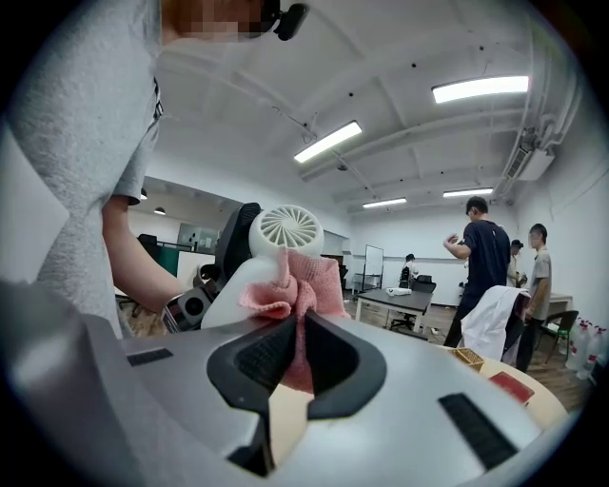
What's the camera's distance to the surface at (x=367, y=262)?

Around 13.3 feet.

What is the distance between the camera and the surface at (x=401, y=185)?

Around 11.3 feet.

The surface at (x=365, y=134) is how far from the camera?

Around 7.7 feet.

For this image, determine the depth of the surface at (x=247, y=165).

Around 9.7 feet.

